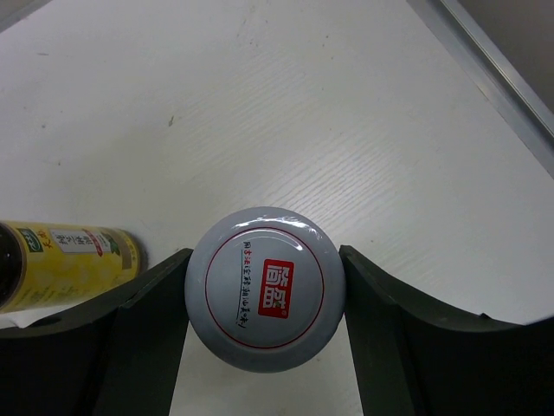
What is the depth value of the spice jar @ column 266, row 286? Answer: roughly 0.116 meters
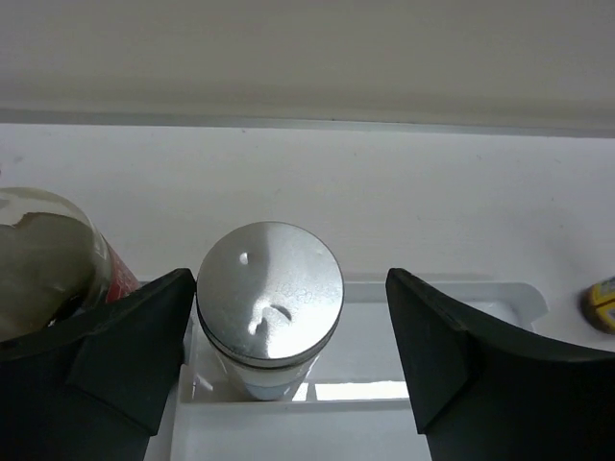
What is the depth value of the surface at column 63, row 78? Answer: roughly 0.371 meters
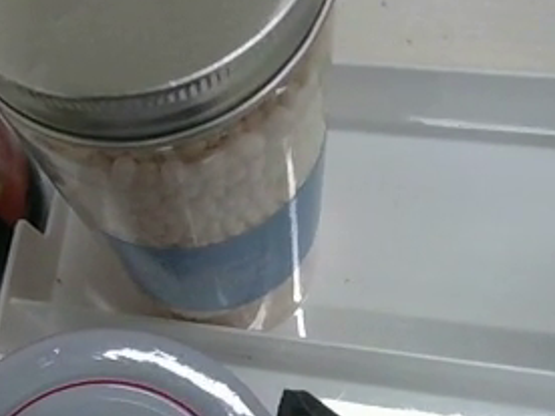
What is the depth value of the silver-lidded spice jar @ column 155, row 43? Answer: roughly 0.108 meters
